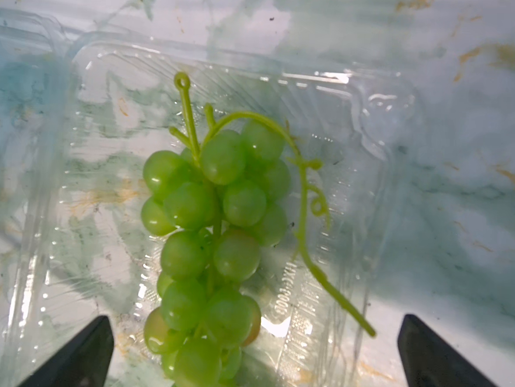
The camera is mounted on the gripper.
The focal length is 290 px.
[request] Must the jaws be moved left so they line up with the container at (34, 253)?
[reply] Yes.
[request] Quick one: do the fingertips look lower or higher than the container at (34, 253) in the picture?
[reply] Lower.
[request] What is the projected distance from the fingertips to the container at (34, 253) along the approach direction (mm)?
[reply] 90
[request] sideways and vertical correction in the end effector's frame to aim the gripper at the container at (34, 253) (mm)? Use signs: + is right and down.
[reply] (-148, 52)
